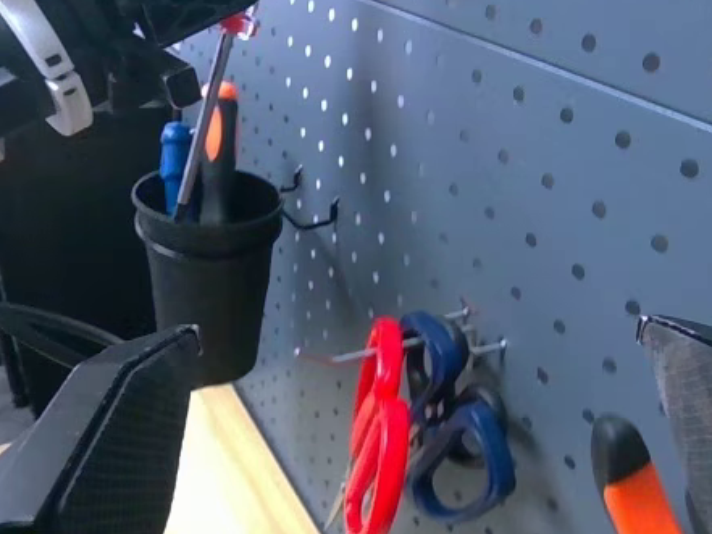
(1) In three-dimensional space, how far apart are pixel (154, 204) and the black cup at pixel (205, 281)? Tell me briefly.
Solution: Approximately 5.7 centimetres.
(2) In three-dimensional space, how far apart are pixel (448, 71) and pixel (490, 229)? Tell me briefly.
Solution: Approximately 6.6 centimetres.
(3) In three-dimensional space, how far apart are pixel (573, 289) and pixel (599, 252)? Tell me briefly.
Solution: Approximately 1.8 centimetres.
(4) In three-dimensional space, how far apart are pixel (242, 517) and pixel (123, 526)? Tell me briefly.
Solution: Approximately 45.0 centimetres.
(5) Of the two, pixel (154, 204) and pixel (490, 229), which is closest to the camera? Tell me briefly.
Solution: Pixel (490, 229), I think.
(6) Estimate depth: pixel (448, 71). Tell me briefly.
Solution: 25.7 centimetres from the camera.
(7) What's the distance to pixel (599, 252) from the camera position? Tell me briefly.
Solution: About 20.9 centimetres.
